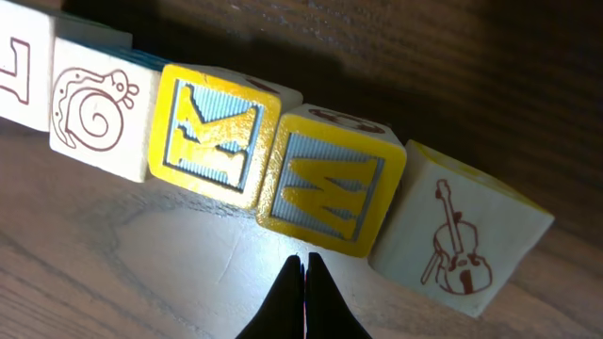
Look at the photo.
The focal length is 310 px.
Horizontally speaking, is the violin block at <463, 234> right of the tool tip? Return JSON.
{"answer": true}
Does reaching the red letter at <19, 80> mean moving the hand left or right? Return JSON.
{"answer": "left"}
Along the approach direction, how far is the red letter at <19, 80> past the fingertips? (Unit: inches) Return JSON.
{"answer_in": 0.4}
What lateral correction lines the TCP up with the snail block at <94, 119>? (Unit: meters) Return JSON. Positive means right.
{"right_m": -0.052}
